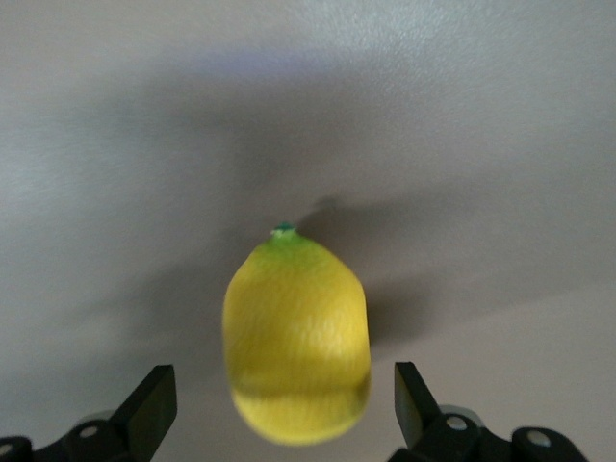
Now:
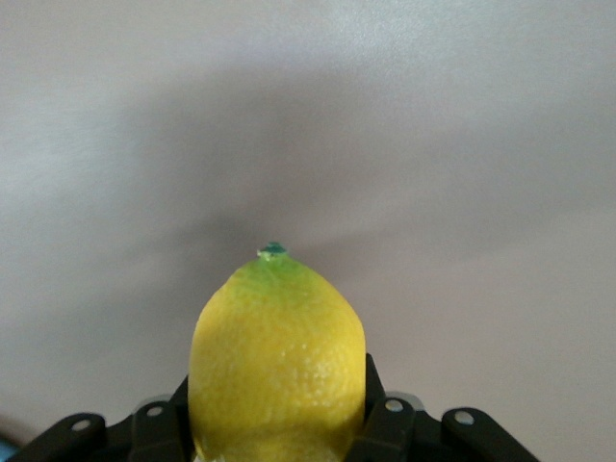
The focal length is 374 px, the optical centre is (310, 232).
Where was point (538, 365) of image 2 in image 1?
out of view
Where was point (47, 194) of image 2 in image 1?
out of view
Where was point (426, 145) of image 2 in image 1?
[441, 198]
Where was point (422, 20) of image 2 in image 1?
[436, 16]
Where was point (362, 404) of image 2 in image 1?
on the gripper
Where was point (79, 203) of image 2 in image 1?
out of view
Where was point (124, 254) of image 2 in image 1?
[25, 336]
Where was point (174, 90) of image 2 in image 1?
[72, 119]
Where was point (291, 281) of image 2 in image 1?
moved
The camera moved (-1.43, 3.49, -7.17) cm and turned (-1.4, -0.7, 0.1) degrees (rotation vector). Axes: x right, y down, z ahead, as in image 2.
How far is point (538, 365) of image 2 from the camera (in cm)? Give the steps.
Same point in image 1: out of view, so can't triangulate
Depth by eye: about 29.8 cm
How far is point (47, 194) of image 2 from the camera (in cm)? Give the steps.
Same point in image 1: out of view, so can't triangulate
Depth by eye: about 25.7 cm
